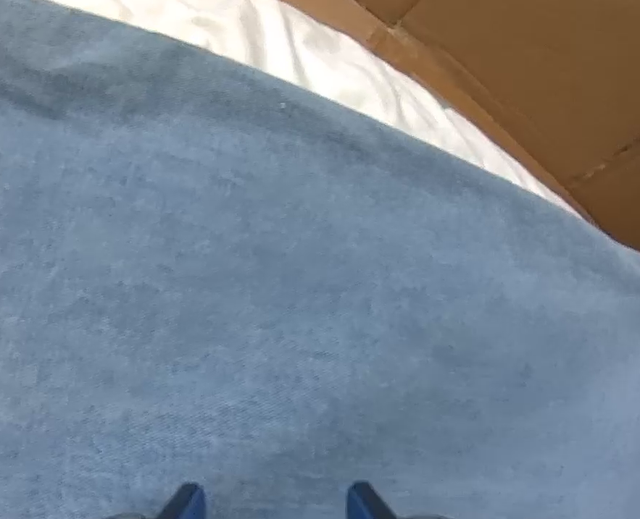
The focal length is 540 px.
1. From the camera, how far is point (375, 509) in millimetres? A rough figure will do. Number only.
114
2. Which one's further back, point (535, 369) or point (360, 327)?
point (535, 369)
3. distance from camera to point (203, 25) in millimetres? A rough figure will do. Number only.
282
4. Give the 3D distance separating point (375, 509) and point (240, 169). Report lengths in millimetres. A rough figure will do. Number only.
164
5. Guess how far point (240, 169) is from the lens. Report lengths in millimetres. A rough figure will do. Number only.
236
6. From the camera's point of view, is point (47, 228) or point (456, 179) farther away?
point (456, 179)
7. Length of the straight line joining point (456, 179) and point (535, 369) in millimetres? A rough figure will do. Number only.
119
